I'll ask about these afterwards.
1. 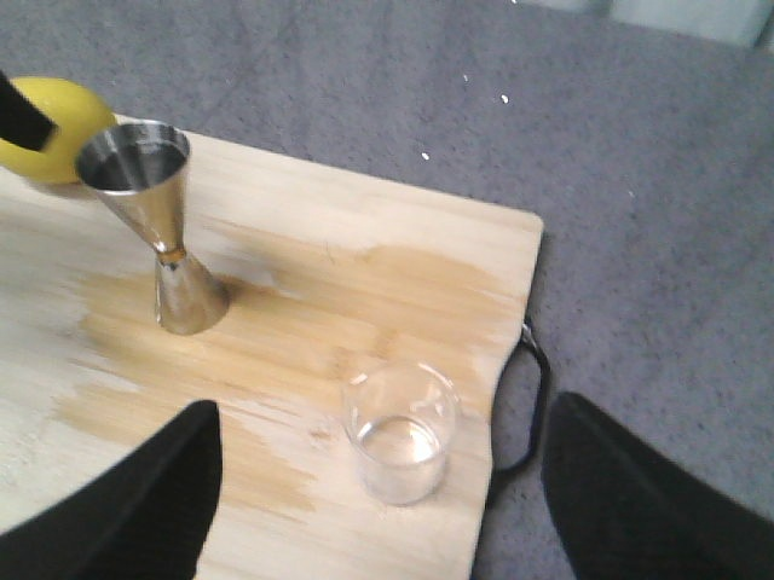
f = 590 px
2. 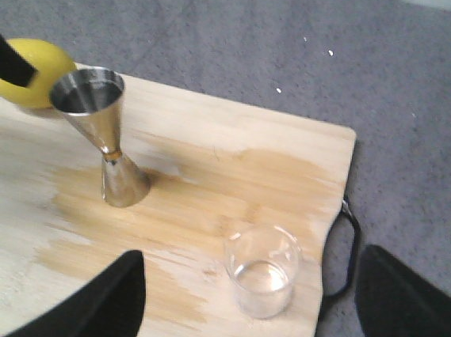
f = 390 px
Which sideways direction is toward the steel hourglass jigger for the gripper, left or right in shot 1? Left
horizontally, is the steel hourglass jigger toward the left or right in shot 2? Left
